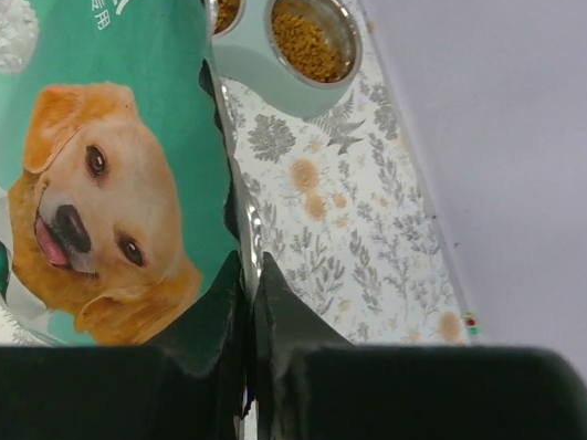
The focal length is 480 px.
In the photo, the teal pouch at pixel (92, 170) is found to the left of the gripper.
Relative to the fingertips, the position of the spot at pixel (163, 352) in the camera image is lower.
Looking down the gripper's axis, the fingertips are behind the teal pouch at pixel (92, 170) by 0.048 metres.
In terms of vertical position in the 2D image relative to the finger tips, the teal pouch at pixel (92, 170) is further up.
